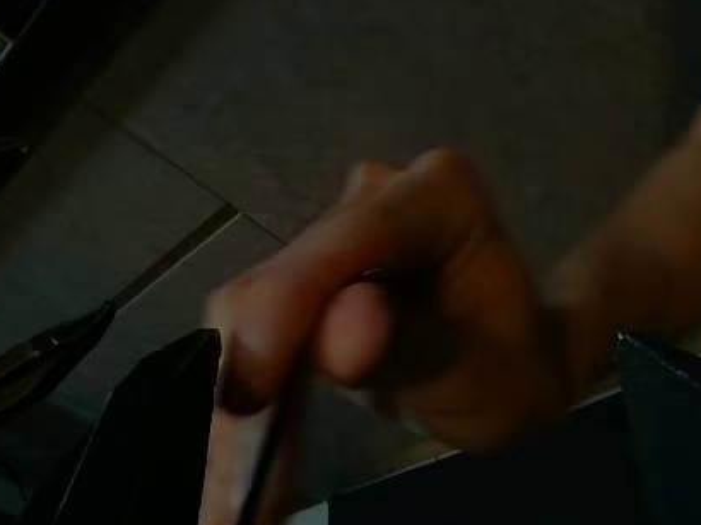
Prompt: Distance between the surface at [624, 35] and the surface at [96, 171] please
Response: 0.508 meters.

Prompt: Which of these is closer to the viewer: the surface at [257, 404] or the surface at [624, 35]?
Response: The surface at [257, 404].

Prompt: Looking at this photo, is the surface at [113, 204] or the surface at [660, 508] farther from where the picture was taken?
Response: The surface at [113, 204].

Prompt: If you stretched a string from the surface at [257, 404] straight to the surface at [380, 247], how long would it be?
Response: 0.040 meters.

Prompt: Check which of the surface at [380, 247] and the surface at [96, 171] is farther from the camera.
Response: The surface at [96, 171].

